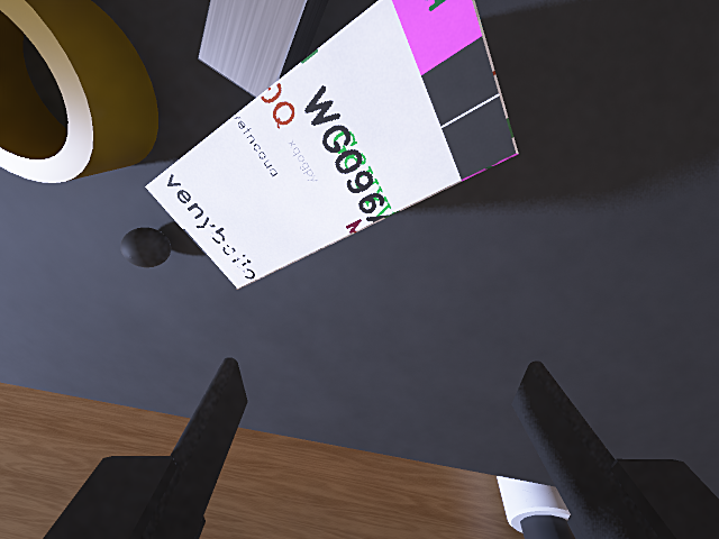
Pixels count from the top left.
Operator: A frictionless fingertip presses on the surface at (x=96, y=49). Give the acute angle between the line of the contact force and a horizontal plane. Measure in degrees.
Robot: roughly 0°
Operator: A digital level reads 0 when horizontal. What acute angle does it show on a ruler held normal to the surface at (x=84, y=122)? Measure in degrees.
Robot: roughly 90°
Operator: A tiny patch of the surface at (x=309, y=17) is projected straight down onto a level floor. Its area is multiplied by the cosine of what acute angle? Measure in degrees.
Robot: roughly 90°
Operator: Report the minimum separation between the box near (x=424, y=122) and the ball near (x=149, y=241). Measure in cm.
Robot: roughly 11 centimetres
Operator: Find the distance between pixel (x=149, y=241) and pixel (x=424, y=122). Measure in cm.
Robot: roughly 23 centimetres
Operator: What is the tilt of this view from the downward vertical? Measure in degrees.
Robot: roughly 32°
